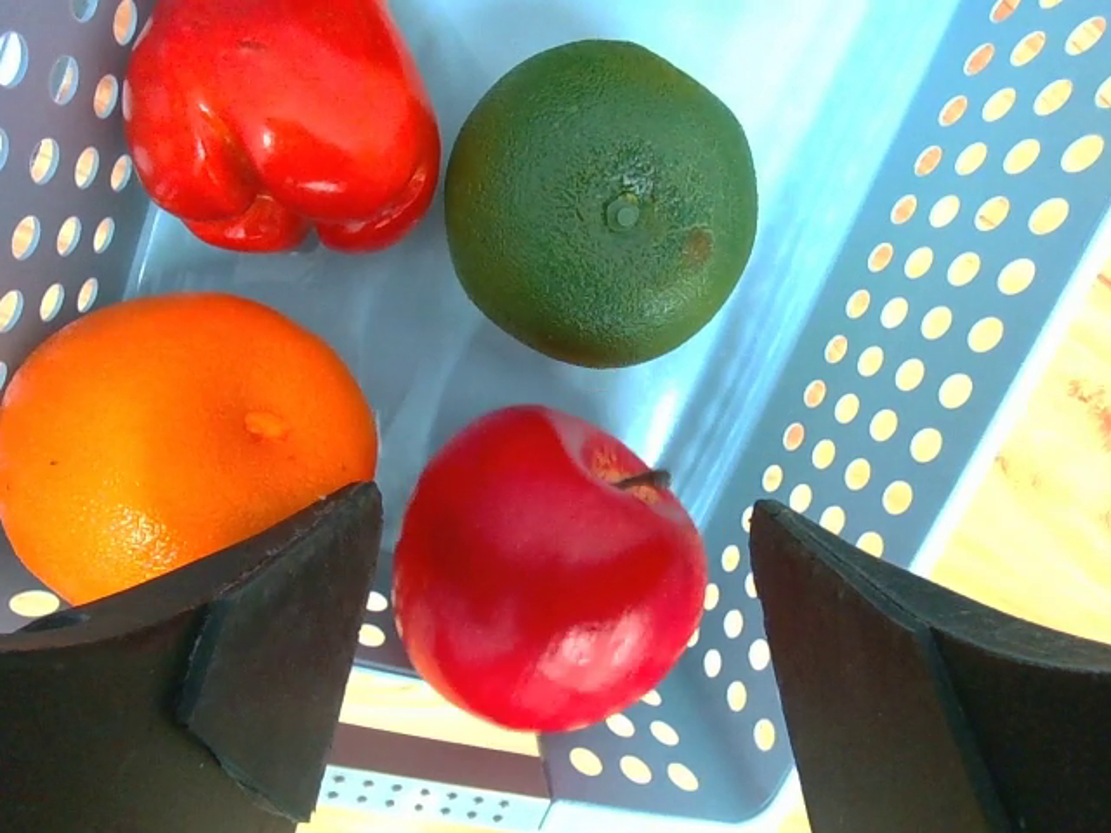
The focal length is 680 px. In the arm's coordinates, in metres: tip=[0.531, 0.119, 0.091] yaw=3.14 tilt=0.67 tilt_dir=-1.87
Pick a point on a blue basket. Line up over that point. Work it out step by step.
Blue basket: pixel (927, 137)
Going straight down, the gripper lands at: (562, 507)
Offset right in the picture ≈ 0.118 m
Offset up in the picture ≈ 0.090 m
Picture right, in the arm's axes = (cos(yaw), sin(yaw)) = (cos(3.14), sin(3.14)) = (-1.000, 0.002)
Picture up, in the arm's axes = (-sin(yaw), cos(yaw)) = (-0.002, -1.000)
Move = offset right × picture right + offset up × picture up = 0.118 × (-1.000, 0.002) + 0.090 × (-0.002, -1.000) = (-0.118, -0.090) m
Target = tip + move = (0.531, 0.119) + (-0.118, -0.090) = (0.413, 0.029) m
Distance to move = √((-0.118)² + (-0.090)²) = 0.148 m
Lined up already (within 0.02 m)? 0.148 ≥ 0.02, so no
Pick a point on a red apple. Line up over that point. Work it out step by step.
Red apple: pixel (549, 559)
Going straight down, the gripper lands at: (562, 507)
Offset right in the picture ≈ -0.005 m
Offset up in the picture ≈ -0.007 m
Picture right, in the arm's axes = (cos(yaw), sin(yaw)) = (cos(3.14), sin(3.14)) = (-1.000, 0.002)
Picture up, in the arm's axes = (-sin(yaw), cos(yaw)) = (-0.002, -1.000)
Move = offset right × picture right + offset up × picture up = -0.005 × (-1.000, 0.002) + (-0.007) × (-0.002, -1.000) = (0.005, 0.007) m
Target = tip + move = (0.531, 0.119) + (0.005, 0.007) = (0.536, 0.126) m
Distance to move = √(0.005² + 0.007²) = 0.009 m
Lined up already (within 0.02 m)? 0.009 < 0.02, so yes
